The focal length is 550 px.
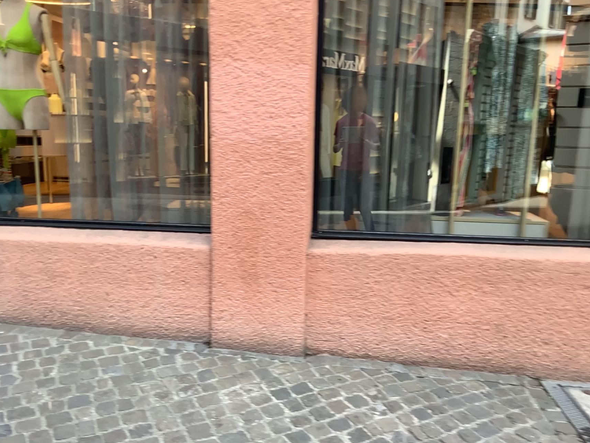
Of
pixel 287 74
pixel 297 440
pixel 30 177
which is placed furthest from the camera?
pixel 30 177

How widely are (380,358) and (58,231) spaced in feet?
6.24

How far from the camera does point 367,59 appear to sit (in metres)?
3.09

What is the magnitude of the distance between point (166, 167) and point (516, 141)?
2.13 m

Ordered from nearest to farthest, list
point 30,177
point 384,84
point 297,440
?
point 297,440
point 384,84
point 30,177

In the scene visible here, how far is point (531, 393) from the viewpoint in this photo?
2.65 meters

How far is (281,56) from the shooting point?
104 inches

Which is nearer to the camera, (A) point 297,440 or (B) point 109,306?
(A) point 297,440

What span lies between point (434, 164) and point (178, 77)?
1592 mm

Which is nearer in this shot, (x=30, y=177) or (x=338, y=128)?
(x=338, y=128)

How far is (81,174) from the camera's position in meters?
3.36

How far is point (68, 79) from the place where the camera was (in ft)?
10.9

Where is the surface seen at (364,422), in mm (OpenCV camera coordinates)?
(298, 860, 2323)

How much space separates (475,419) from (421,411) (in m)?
0.23

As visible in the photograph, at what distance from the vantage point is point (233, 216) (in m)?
2.81

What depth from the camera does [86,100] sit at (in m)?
3.29

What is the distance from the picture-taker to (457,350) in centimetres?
287

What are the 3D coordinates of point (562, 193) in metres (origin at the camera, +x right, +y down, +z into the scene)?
(1.56, -0.17, 3.17)

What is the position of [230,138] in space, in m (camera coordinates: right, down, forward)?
(-0.32, -0.41, 2.74)

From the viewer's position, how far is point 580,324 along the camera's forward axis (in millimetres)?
2793

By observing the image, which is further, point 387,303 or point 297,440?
point 387,303

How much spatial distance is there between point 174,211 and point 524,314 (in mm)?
2072

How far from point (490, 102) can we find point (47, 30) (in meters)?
2.70
